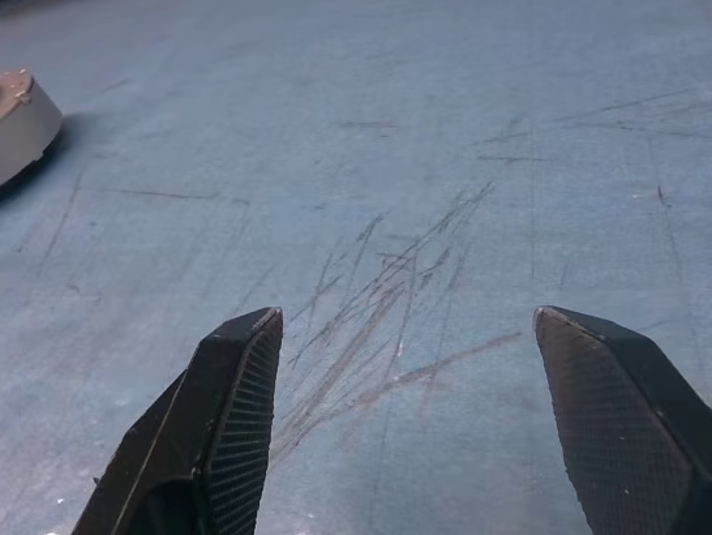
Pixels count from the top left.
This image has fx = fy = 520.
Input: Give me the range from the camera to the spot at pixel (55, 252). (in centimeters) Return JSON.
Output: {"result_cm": 22.4}
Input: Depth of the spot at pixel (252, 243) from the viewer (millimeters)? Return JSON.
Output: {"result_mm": 192}
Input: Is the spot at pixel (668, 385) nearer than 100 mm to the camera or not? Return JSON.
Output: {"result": true}
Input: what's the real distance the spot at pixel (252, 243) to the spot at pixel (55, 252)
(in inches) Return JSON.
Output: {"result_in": 3.9}
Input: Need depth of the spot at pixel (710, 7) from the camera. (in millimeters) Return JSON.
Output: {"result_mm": 208}
